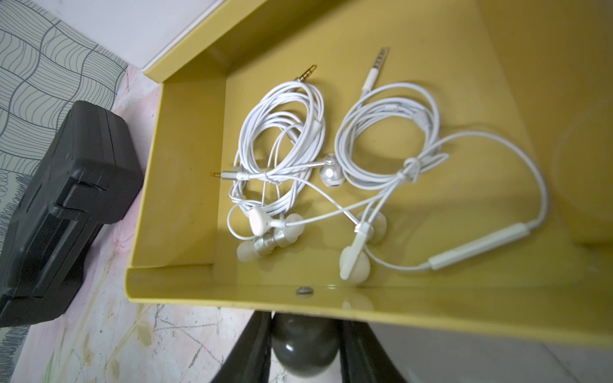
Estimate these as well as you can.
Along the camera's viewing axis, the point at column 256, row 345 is 7cm out.
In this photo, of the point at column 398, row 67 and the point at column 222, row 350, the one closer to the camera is the point at column 398, row 67.
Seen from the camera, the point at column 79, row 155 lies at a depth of 23cm.
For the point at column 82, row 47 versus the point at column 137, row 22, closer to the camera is the point at column 137, row 22.
